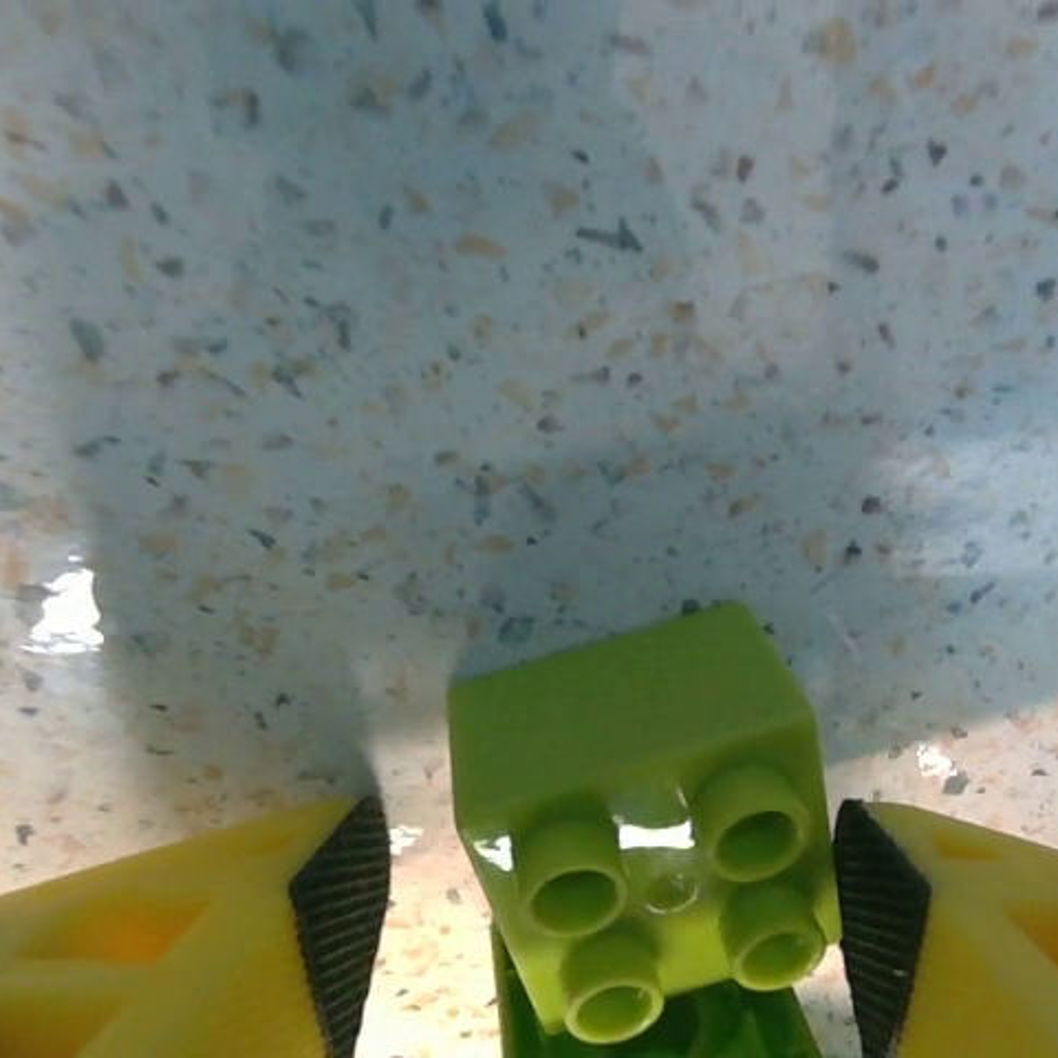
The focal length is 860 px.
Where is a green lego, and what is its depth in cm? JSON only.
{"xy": [638, 772], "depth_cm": 7.2}
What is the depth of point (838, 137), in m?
0.070
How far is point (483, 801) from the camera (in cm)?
7.2
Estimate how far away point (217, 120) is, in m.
0.061
